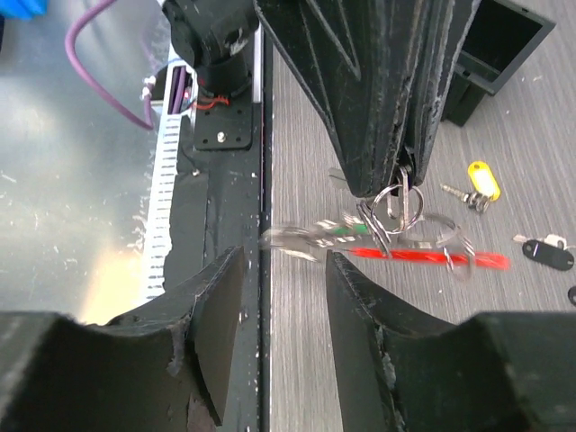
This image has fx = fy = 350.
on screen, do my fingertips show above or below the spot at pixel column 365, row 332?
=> Above.
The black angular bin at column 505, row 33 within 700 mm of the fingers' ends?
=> Yes.
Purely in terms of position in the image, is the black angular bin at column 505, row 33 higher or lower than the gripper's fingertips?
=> Higher.
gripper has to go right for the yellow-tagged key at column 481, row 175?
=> Yes.
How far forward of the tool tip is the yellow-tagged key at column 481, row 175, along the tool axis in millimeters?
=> 204 mm.
